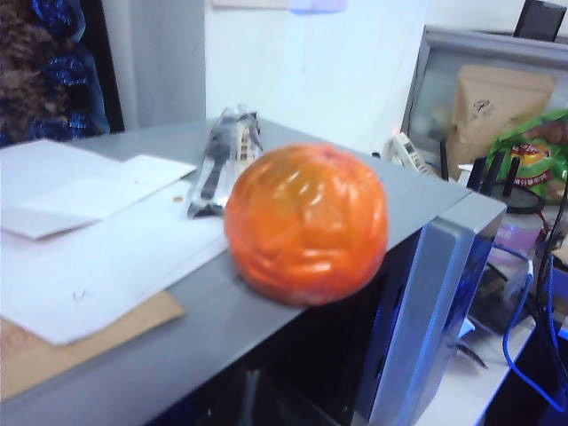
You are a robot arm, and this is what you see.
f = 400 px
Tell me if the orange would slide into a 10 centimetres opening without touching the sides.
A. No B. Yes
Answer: B
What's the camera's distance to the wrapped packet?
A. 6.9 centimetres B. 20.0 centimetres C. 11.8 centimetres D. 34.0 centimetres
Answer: D
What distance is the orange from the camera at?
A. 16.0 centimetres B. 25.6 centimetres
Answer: A
